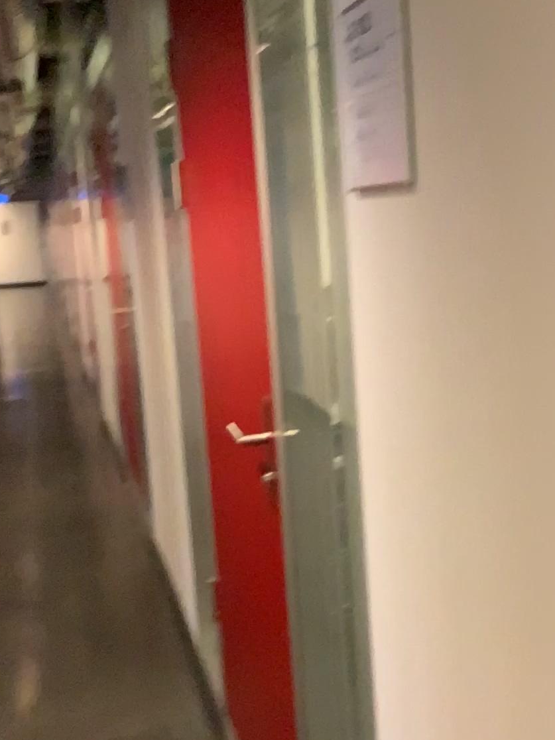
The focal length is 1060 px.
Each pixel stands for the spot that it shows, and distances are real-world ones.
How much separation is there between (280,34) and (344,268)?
41 centimetres

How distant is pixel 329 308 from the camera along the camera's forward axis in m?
1.83

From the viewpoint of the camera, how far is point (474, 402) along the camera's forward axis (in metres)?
1.01

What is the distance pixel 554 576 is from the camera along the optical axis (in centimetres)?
88

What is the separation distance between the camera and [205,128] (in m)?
2.39

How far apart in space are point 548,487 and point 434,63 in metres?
0.43

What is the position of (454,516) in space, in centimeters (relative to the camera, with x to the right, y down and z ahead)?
(18, 15, 110)

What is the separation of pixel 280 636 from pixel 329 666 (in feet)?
0.68

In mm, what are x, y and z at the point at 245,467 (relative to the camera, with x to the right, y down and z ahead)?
(-68, 206, 2271)

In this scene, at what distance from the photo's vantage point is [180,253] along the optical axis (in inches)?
123

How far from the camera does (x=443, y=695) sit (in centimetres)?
118

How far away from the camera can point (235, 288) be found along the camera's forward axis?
2213mm

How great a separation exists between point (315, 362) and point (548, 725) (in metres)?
1.00

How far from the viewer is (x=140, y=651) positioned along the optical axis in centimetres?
372

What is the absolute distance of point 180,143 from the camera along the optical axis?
2.73 m

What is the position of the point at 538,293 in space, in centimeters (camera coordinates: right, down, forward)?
(21, -6, 85)
